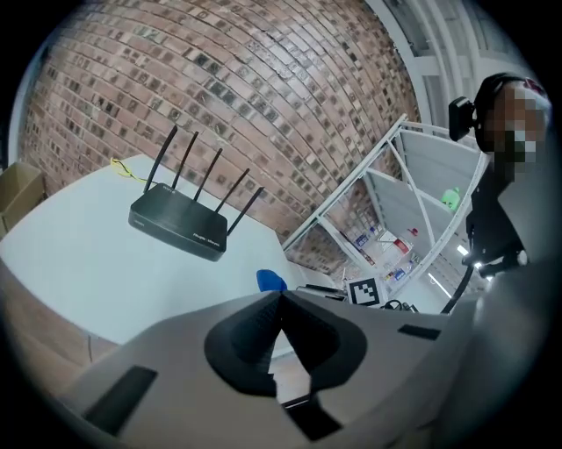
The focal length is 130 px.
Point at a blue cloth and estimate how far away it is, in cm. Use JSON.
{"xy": [268, 280], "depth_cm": 38.6}
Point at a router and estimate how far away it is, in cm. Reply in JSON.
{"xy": [164, 214], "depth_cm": 25.9}
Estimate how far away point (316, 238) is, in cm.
104.8
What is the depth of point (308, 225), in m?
0.841
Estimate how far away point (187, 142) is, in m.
0.444
